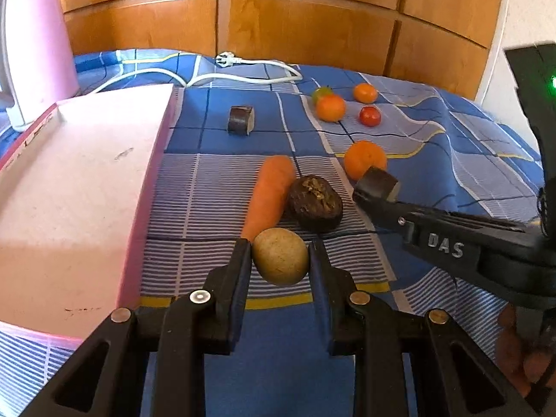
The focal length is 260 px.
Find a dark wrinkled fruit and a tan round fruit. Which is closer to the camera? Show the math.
Dark wrinkled fruit: pixel (315, 203), depth ≈ 17.2 cm
Tan round fruit: pixel (281, 255), depth ≈ 10.9 cm
Depths: 10.9 < 17.2
Answer: tan round fruit
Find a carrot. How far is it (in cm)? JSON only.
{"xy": [268, 194], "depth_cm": 17.8}
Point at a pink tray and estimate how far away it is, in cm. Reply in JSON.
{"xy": [53, 196], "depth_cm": 16.8}
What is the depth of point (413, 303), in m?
0.14
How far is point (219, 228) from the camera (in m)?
0.17
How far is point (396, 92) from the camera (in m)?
0.47
